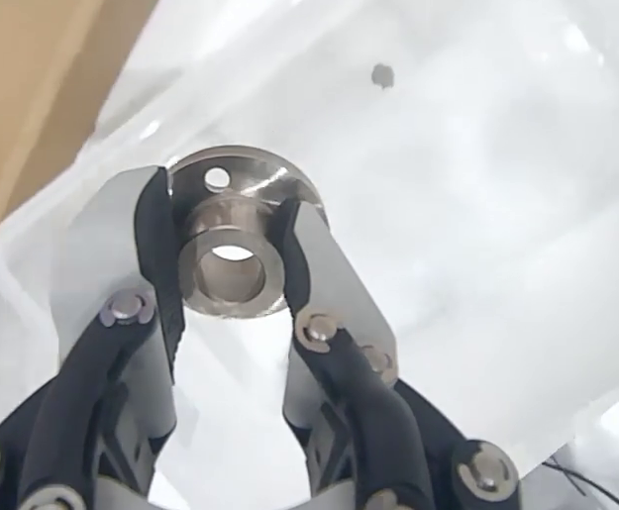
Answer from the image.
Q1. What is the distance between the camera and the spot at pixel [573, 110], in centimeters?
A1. 27.3 centimeters

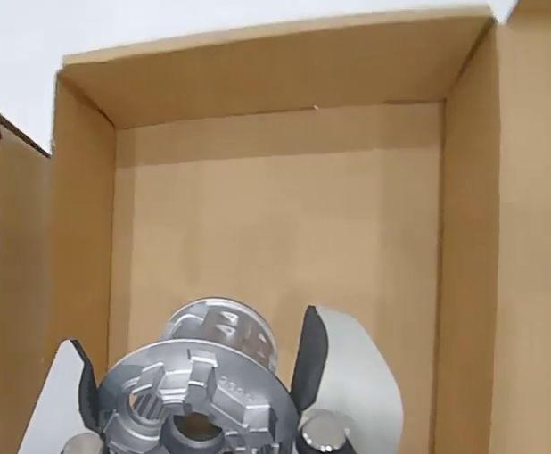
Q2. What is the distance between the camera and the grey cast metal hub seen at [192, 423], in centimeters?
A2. 11.2 centimeters

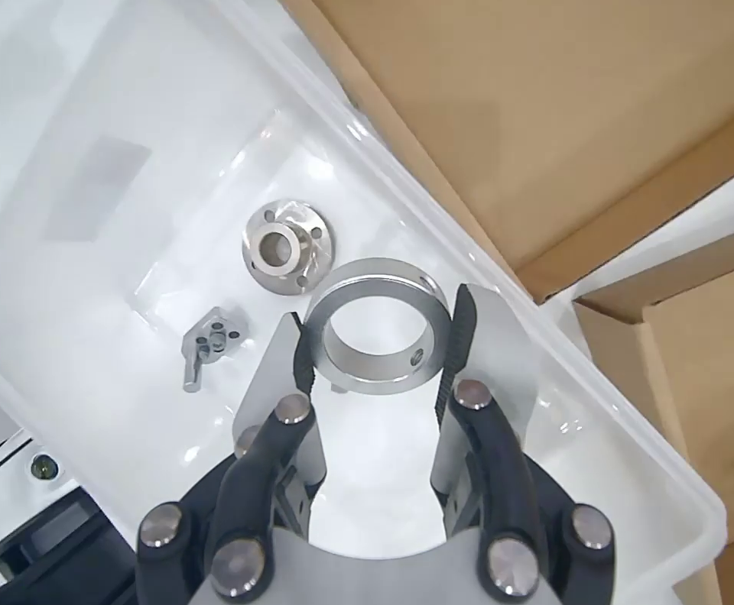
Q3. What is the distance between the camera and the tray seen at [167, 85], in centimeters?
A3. 22.5 centimeters

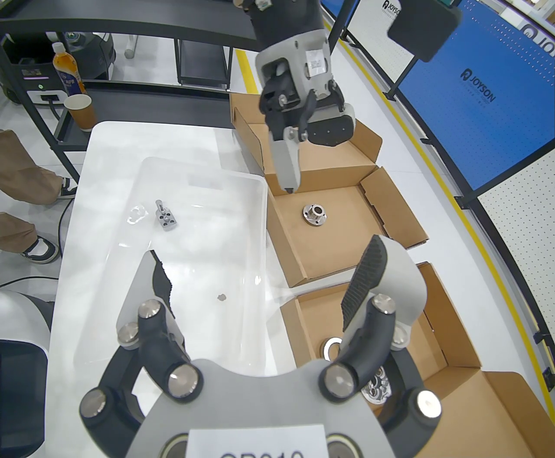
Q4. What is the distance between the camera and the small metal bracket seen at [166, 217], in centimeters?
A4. 36.4 centimeters

